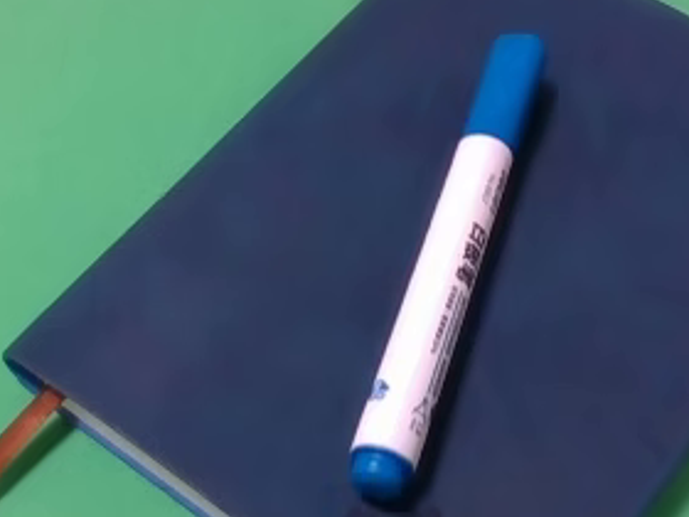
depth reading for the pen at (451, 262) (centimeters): 38
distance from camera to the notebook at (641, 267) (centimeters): 40
